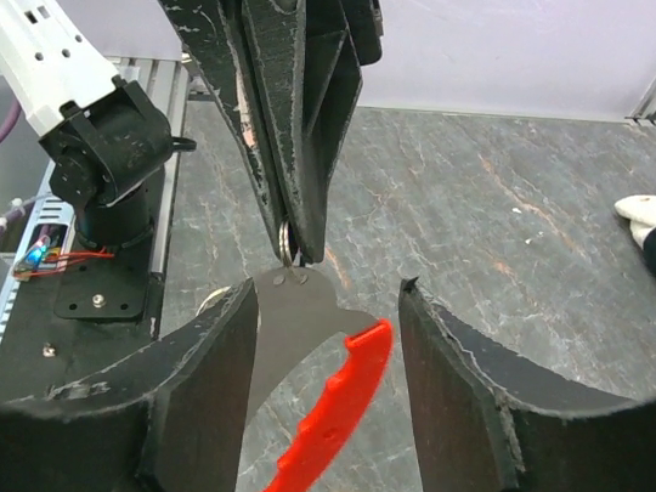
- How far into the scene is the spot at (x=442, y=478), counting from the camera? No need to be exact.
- 94 mm
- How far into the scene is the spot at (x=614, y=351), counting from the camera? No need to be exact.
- 489 mm
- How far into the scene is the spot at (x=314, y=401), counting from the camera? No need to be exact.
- 417 mm
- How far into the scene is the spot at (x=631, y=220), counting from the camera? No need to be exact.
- 587 mm
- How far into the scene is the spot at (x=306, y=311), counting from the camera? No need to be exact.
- 175 mm
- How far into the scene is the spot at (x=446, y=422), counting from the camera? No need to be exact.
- 90 mm
